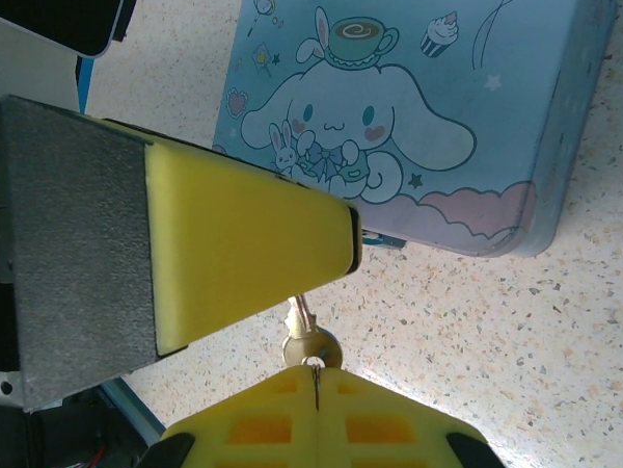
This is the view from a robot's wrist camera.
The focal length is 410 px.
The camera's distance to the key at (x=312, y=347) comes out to ten centimetres.
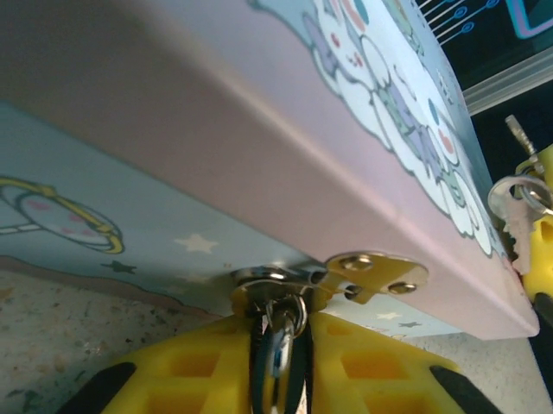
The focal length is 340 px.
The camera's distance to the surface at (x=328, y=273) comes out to six centimetres.
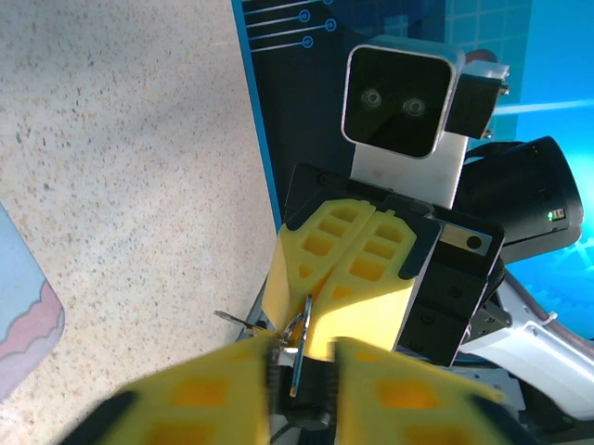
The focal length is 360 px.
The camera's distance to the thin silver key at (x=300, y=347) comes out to ten centimetres.
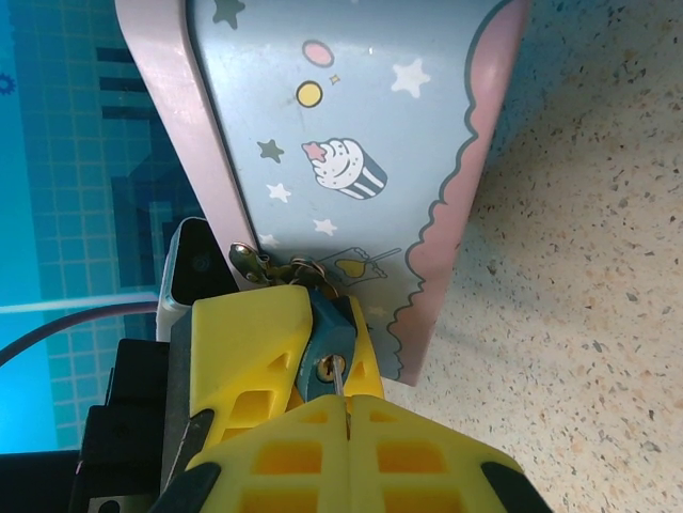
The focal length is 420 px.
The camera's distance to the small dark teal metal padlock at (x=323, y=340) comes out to ten centimetres.
